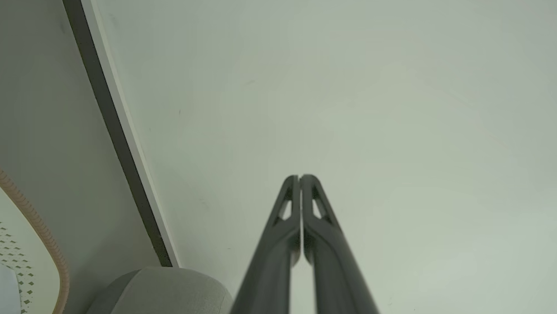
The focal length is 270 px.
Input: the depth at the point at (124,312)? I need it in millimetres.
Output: That's 583 millimetres.
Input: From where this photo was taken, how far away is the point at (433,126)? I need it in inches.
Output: That's 25.3 inches.
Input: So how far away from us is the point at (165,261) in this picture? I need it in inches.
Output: Its depth is about 38.4 inches.
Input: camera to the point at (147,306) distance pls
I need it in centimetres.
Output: I'd estimate 59.3 centimetres.
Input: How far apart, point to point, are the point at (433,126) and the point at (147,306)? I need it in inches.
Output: It's about 30.4 inches.
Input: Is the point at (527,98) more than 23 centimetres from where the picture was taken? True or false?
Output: true
